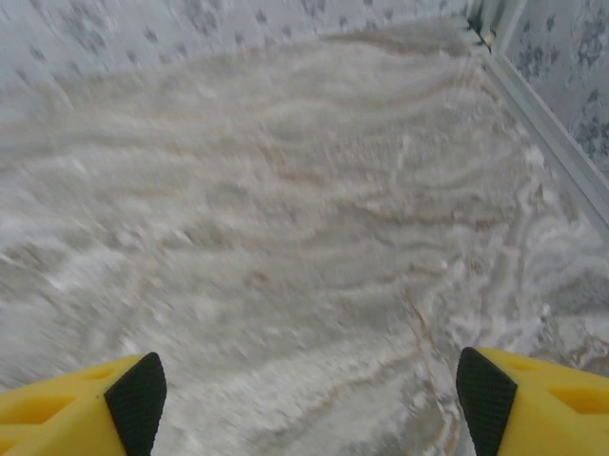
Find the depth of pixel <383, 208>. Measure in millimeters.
approximately 271 mm
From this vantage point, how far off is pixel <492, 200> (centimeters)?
approximately 26.9 cm
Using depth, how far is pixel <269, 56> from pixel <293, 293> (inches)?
approximately 10.1 in
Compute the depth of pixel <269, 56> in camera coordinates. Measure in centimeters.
approximately 37.6 cm
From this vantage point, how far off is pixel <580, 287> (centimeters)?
approximately 23.0 cm
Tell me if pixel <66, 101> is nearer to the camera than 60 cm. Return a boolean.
true
